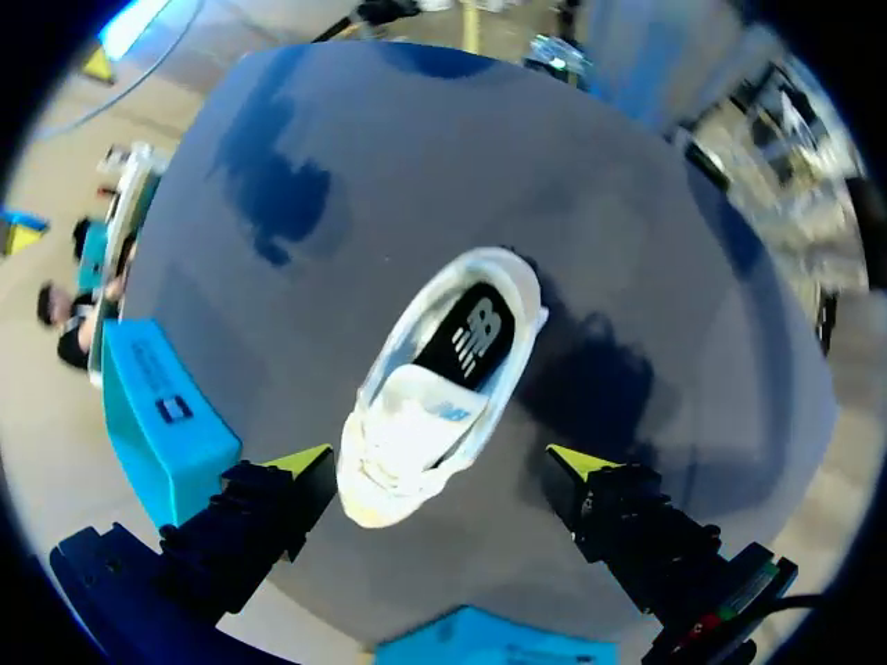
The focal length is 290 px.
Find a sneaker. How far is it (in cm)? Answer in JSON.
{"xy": [438, 395], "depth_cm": 17.1}
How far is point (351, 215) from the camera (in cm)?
29.0
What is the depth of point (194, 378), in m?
0.36
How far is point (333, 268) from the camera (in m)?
0.30
